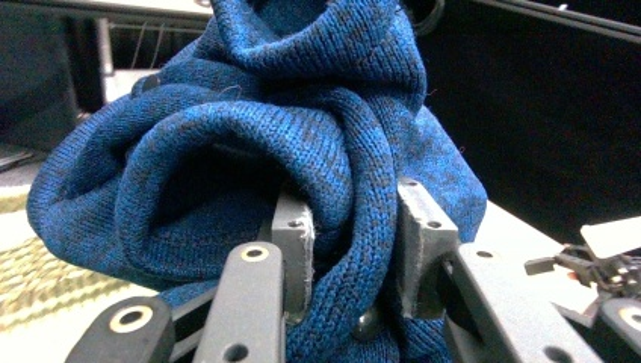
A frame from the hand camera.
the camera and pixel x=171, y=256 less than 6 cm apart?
nope

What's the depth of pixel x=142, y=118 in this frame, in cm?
I'd say 9.7 cm.

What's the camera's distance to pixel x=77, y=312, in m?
Close to 0.298 m.

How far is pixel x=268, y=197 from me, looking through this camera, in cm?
It's roughly 11.2 cm from the lens.

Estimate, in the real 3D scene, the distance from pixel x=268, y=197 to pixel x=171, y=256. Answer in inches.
It comes to 1.4 in.

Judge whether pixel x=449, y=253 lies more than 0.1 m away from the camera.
nope

